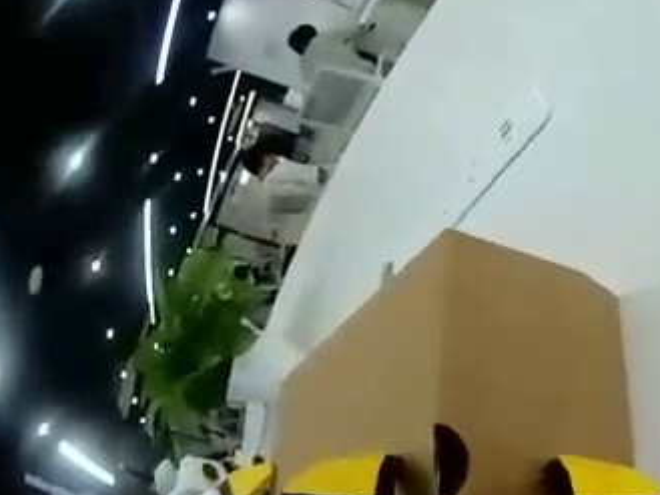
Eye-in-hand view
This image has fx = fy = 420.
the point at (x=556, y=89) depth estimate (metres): 0.25
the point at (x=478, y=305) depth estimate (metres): 0.12
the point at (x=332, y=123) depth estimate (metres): 2.62
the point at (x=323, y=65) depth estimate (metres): 2.37
